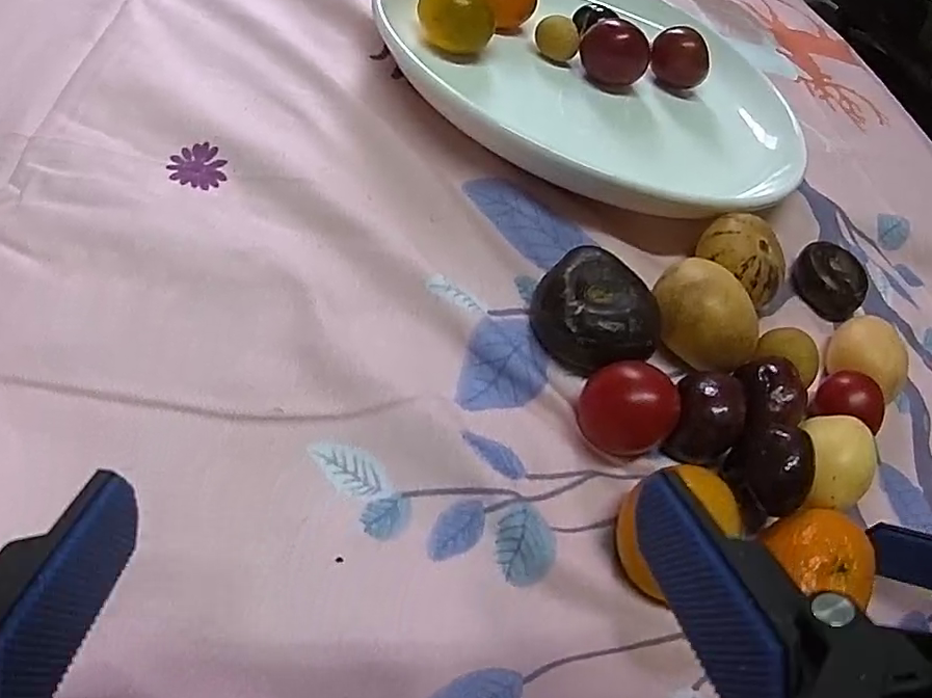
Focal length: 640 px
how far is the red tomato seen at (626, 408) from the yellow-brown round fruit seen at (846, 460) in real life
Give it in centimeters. 8.4 cm
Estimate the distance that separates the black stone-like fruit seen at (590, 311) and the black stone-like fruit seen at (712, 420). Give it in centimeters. 5.5 cm
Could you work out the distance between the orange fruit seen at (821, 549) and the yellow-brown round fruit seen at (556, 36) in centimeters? 29.1 cm
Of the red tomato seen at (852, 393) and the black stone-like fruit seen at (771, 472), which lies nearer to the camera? the black stone-like fruit
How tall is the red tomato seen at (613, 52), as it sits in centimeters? 4.2 cm
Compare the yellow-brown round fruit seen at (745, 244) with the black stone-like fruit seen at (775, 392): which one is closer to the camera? the black stone-like fruit
